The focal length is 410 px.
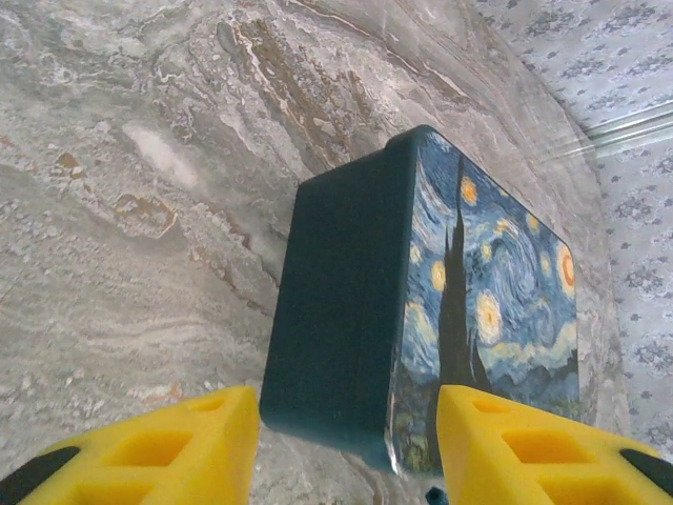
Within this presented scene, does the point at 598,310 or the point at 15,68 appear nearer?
the point at 15,68

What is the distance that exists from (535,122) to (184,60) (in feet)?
1.437

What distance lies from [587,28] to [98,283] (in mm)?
545

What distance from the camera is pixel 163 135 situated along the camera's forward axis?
0.167m

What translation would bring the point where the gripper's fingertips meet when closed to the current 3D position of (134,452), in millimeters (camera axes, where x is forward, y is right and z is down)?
(-24, -36, -1)

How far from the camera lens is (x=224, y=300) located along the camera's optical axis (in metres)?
0.175

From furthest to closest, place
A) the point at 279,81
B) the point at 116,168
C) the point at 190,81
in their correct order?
the point at 279,81
the point at 190,81
the point at 116,168

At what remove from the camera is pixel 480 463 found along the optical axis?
0.216 feet

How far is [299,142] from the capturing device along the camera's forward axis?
0.220 m

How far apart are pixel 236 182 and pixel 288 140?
43 mm

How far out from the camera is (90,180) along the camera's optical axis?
0.145 metres

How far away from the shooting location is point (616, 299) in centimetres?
64.8

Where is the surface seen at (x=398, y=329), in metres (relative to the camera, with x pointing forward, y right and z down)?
(0.132, 0.020, 0.025)

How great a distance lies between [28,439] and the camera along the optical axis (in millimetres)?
123

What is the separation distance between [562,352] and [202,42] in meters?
0.243

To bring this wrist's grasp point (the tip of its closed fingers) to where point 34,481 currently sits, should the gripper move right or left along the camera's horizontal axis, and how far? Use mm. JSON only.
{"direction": "left", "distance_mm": 43}

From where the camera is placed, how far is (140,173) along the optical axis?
0.518 feet

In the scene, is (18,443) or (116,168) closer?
(18,443)

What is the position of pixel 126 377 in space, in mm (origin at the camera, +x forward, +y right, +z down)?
(144, -73, 44)

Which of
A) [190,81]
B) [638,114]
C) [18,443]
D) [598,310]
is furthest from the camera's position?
[638,114]

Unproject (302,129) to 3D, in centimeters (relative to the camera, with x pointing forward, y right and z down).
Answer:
(22.2, -1.7, -6.6)

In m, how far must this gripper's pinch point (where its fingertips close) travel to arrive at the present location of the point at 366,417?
0.038

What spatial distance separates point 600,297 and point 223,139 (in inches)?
22.61

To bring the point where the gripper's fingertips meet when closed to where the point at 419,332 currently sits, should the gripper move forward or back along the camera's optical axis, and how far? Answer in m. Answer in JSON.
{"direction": "forward", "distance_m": 0.046}

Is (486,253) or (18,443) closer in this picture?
(18,443)

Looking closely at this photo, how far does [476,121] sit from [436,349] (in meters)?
0.291

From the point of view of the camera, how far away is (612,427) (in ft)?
1.741
